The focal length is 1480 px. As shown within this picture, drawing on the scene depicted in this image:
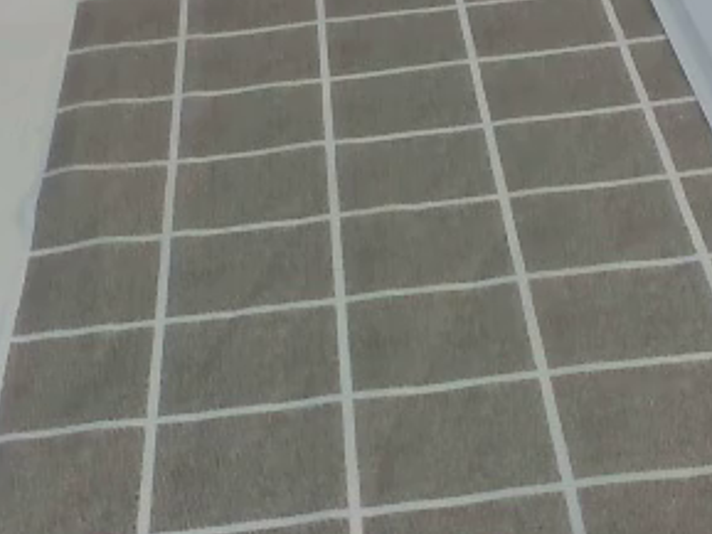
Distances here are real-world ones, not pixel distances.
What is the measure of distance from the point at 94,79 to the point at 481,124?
138mm

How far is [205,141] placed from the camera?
47.5 centimetres

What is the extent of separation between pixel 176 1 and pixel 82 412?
0.221 meters

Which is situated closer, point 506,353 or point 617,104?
point 506,353

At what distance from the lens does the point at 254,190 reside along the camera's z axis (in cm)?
45.0

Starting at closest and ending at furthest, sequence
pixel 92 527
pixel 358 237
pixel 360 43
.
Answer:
pixel 92 527 < pixel 358 237 < pixel 360 43

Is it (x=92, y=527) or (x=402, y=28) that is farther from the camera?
(x=402, y=28)

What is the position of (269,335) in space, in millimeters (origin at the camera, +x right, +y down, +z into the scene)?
(-23, 18, 394)

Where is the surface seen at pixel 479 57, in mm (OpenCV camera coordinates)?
(41, -69, 498)

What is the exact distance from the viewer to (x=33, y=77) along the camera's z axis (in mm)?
520

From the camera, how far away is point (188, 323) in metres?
0.403

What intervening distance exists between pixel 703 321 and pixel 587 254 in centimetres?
4.2

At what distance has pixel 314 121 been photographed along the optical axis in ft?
1.565

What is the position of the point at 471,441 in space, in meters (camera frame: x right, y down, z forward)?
(0.028, 0.042, 0.353)

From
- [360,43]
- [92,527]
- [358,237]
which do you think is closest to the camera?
[92,527]

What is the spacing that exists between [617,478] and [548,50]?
0.200m

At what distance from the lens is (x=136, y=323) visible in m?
0.405

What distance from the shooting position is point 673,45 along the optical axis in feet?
1.604

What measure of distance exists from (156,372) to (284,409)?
3.9 centimetres

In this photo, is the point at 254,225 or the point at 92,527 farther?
the point at 254,225

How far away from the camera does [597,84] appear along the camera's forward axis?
0.476 meters

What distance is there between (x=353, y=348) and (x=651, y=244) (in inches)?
3.49

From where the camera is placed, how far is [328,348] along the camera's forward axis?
0.388m
